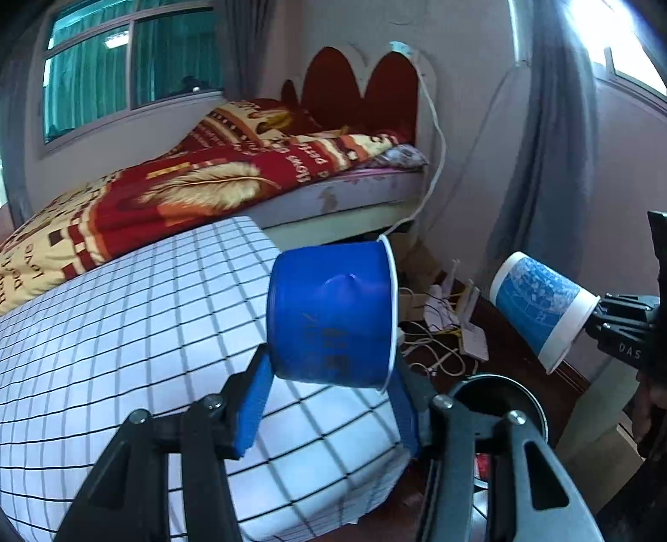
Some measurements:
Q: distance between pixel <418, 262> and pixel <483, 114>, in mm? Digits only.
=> 613
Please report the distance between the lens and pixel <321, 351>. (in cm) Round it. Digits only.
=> 10
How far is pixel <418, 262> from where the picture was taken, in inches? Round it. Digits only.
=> 38
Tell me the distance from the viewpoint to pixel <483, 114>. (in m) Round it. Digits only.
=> 0.66
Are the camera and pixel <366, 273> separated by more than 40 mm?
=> Yes
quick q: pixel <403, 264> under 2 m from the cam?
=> Yes
